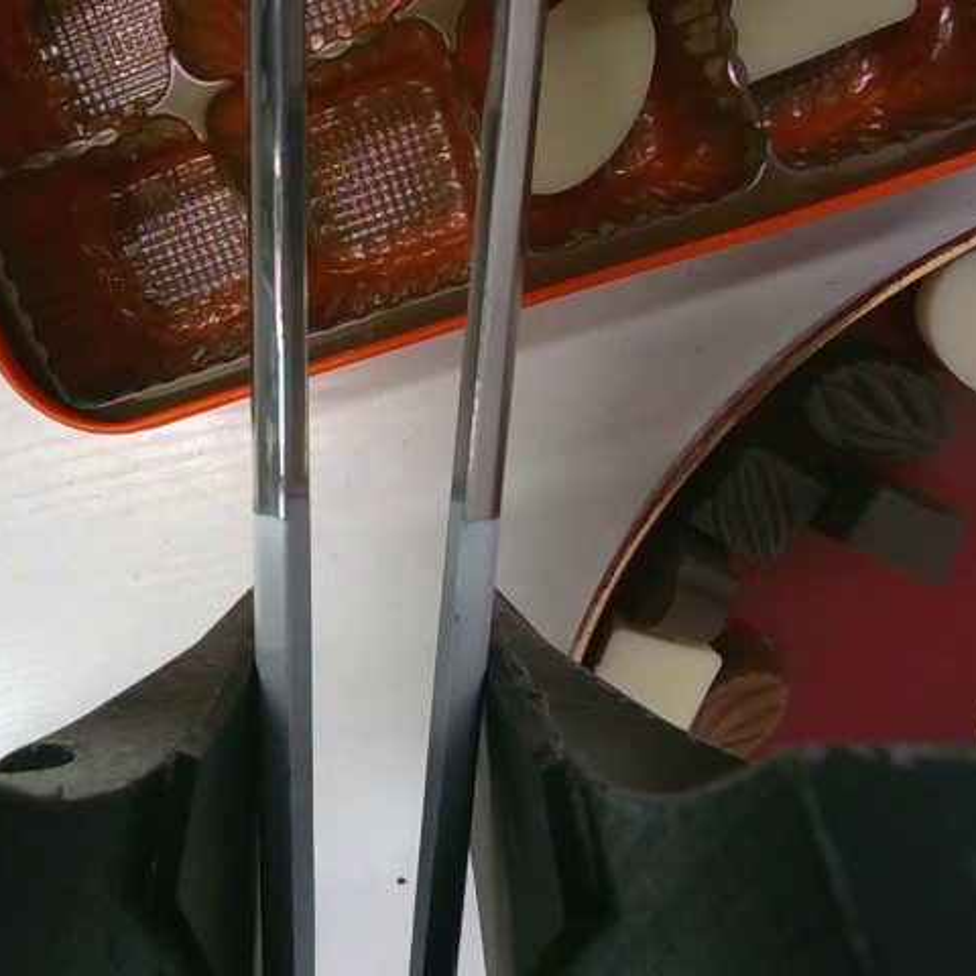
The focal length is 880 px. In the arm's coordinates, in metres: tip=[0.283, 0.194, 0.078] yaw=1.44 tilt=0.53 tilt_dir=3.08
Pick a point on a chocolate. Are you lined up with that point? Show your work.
Chocolate: pixel (879, 517)
Going straight down, the gripper lands at: (387, 459)
Gap right in the picture ≈ 0.106 m
Gap up in the picture ≈ -0.002 m
Picture right, in the arm's axes = (cos(yaw), sin(yaw)) = (cos(1.44), sin(1.44)) = (0.130, 0.991)
Picture up, in the arm's axes = (-sin(yaw), cos(yaw)) = (-0.991, 0.130)
Move = gap right * picture right + gap up * picture up = 0.106 * (0.130, 0.991) + (-0.002) * (-0.991, 0.130) = (0.016, 0.105) m
Target = tip + move = (0.283, 0.194) + (0.016, 0.105) = (0.299, 0.299) m
Distance to move = sqrt(0.016^2 + 0.105^2) = 0.106 m
Lined up (within 0.02 m)? 0.106 >= 0.02, so no
